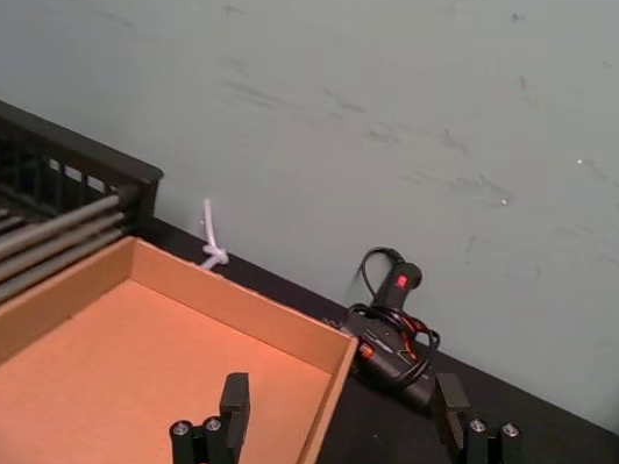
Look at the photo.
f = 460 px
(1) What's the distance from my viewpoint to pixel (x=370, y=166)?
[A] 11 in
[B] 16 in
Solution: [B]
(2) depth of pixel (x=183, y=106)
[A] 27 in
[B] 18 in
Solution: [B]
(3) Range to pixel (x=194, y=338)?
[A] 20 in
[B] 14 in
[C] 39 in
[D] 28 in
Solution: [B]
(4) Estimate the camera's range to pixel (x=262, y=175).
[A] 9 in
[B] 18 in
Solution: [B]
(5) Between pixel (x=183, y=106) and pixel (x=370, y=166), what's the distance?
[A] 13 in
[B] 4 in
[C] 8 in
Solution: [C]
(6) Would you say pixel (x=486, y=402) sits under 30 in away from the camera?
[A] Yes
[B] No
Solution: [A]
